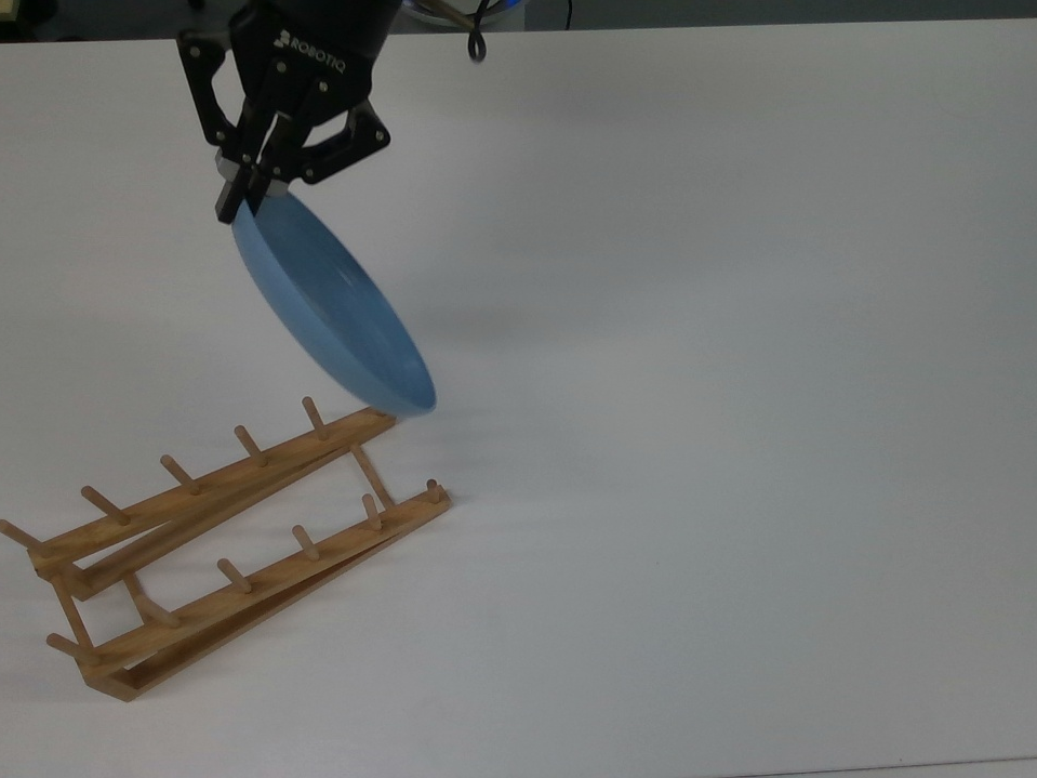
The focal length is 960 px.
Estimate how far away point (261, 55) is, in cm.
53.3
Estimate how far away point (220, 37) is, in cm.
52.7
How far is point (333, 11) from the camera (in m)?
0.511
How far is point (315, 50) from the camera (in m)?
0.542
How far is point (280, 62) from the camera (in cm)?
53.1
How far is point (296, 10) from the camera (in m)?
0.509
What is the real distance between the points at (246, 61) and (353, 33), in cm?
6.3
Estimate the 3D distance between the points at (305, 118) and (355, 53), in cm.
5.0
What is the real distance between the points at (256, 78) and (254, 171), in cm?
6.2
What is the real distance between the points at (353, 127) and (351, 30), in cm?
6.7
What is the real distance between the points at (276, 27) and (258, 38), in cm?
1.1
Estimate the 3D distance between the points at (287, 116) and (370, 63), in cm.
5.7
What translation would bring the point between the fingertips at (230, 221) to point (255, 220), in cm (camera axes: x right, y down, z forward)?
1.6, 0.0, -0.2
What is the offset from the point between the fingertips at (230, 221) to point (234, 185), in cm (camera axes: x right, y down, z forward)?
0.8, -1.8, -1.8
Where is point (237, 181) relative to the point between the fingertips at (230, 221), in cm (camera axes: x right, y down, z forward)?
1.1, -2.0, -2.1
